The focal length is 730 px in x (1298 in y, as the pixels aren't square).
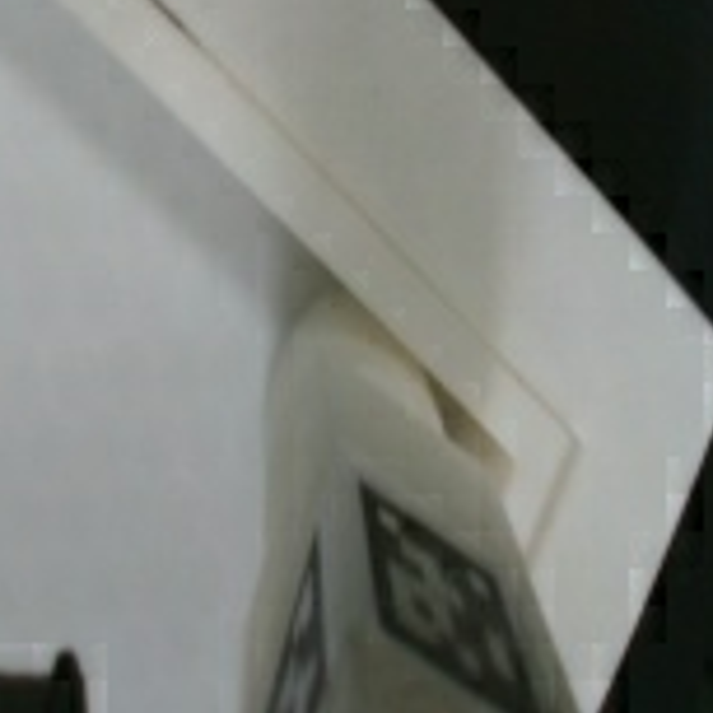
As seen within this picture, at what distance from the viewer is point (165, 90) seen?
0.352 ft

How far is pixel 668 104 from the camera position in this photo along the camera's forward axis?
146mm

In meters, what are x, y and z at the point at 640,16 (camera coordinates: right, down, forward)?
(0.054, -0.037, 0.142)

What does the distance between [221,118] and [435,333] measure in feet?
0.127

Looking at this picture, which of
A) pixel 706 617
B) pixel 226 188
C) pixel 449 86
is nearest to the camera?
pixel 449 86

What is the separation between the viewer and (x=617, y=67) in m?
0.143

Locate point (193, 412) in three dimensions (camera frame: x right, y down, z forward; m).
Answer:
(-0.032, 0.006, 0.143)

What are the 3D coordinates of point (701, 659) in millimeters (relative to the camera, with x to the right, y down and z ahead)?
(78, 39, 170)

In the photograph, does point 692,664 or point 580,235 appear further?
point 692,664

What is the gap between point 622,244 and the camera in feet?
0.396

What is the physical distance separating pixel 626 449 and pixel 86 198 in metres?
0.099

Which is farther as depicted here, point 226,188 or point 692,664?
point 692,664

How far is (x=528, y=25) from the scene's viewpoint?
139mm

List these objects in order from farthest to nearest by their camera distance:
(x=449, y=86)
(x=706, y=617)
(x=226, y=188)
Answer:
1. (x=706, y=617)
2. (x=226, y=188)
3. (x=449, y=86)

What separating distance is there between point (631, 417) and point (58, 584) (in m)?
0.110

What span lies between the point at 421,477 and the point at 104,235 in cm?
6.7

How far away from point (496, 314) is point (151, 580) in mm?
76

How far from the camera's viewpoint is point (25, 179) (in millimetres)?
132

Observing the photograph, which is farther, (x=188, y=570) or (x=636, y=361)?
(x=188, y=570)

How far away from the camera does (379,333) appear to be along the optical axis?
0.125m

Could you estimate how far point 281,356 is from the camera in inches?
5.52

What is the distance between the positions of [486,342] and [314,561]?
5.2cm

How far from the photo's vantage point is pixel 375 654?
0.206 feet
